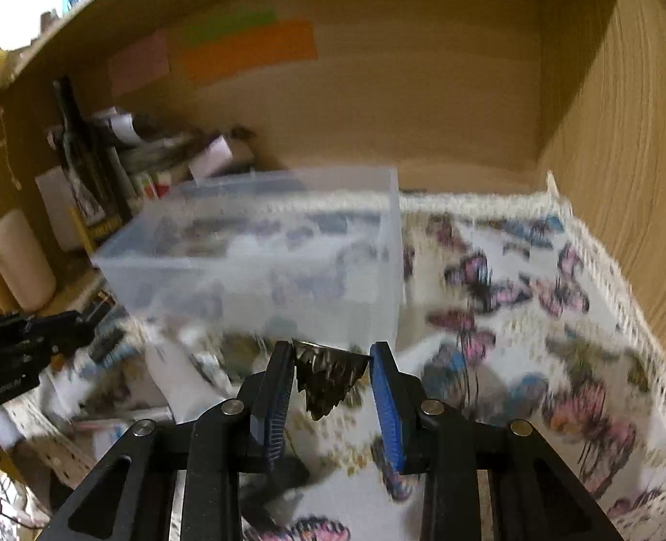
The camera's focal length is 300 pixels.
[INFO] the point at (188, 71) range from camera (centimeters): 35
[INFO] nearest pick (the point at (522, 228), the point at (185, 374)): point at (185, 374)
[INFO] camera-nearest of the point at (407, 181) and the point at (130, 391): point at (130, 391)
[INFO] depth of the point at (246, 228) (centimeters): 36
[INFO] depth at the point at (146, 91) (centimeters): 37
